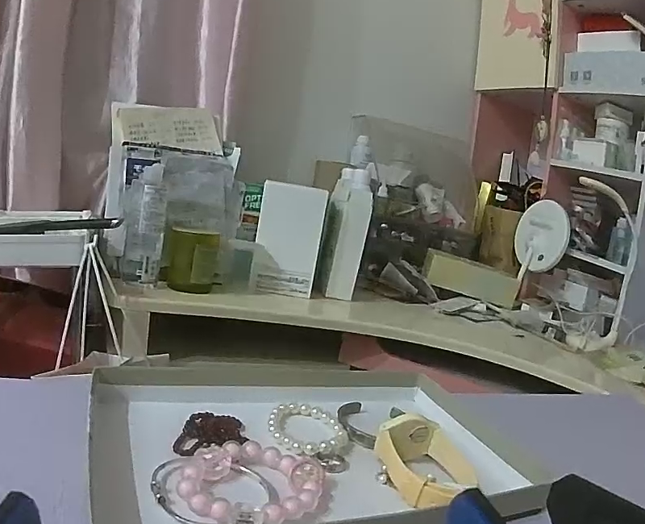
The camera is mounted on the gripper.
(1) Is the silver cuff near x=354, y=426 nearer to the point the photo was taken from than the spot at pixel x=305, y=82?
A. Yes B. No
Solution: A
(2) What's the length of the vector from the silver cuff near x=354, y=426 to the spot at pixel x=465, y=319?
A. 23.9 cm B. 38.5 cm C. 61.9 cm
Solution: C
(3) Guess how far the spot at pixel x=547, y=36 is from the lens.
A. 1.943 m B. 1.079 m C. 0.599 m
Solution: B
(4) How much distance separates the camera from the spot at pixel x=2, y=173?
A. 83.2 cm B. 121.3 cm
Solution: A
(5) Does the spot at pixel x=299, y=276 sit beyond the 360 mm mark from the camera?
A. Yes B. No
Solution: A
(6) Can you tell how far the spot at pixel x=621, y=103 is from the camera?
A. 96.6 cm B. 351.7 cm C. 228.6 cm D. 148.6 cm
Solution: A
